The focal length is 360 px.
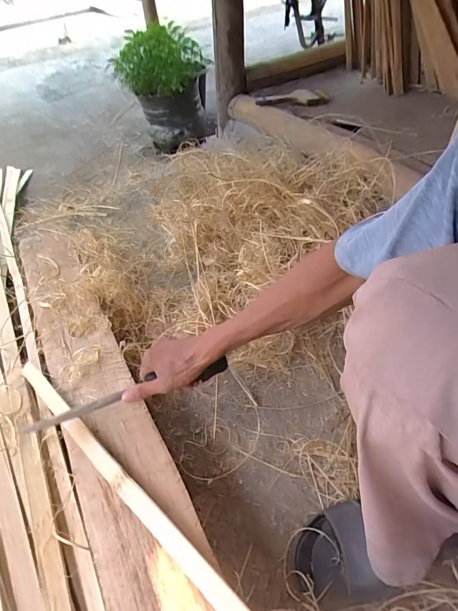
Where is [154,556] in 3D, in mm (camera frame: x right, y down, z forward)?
(-87, 292, 418)

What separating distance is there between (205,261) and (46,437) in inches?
19.25

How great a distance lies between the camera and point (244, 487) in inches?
21.87

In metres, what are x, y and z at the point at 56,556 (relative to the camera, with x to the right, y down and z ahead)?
(-0.214, 0.312, 0.446)

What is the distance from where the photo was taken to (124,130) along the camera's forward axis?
161.9 cm

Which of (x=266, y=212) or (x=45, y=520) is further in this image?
(x=266, y=212)

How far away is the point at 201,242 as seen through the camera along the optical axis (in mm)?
886

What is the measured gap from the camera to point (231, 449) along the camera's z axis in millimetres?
590

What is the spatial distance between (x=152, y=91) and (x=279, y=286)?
103.5 centimetres

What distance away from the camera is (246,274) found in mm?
729

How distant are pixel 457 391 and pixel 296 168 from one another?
33.89 inches

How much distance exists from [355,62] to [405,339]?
1.406 meters

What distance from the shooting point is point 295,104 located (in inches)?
42.18

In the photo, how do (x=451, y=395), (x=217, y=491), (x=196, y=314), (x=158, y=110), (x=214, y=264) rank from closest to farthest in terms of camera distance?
1. (x=451, y=395)
2. (x=217, y=491)
3. (x=196, y=314)
4. (x=214, y=264)
5. (x=158, y=110)

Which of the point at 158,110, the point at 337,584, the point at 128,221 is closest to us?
the point at 337,584

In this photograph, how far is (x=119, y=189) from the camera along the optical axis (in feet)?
3.830

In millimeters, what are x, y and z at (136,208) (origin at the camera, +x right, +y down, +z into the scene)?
(-274, -286, 1064)

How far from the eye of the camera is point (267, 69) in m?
1.112

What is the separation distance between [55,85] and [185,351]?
2232 mm

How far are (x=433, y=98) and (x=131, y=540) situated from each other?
126.3 centimetres

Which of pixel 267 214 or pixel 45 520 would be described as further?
pixel 267 214

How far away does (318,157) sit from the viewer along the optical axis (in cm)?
88.5

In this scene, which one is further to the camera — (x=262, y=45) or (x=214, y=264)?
(x=262, y=45)
